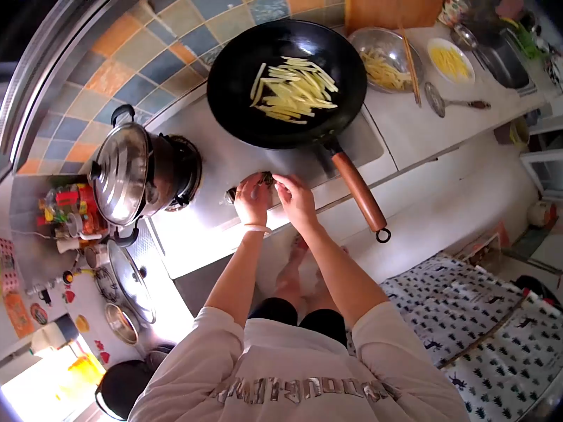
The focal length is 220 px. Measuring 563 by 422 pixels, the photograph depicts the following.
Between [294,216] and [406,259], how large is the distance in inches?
45.28

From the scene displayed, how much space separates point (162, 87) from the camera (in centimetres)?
45.7

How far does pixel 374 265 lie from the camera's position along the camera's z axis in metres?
1.278

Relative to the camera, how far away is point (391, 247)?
3.988 ft

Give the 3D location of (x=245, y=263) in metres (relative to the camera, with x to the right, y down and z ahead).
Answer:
(-0.071, 0.102, 0.413)

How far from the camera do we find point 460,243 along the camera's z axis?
116.0 centimetres

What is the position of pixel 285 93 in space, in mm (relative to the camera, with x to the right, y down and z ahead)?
(8, -273, 450)

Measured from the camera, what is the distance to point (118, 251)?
0.620 m

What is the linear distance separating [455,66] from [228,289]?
91.0 cm

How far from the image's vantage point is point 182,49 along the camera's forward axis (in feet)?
1.215

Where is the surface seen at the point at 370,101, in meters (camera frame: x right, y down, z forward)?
(0.235, -0.291, 0.487)

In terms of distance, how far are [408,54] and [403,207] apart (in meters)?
0.943

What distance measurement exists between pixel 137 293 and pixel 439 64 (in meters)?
1.304

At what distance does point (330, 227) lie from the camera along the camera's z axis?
44.48 inches

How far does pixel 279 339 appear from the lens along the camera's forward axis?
1.440ft

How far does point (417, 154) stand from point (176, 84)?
709 mm

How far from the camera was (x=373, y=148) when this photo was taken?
1.685 ft
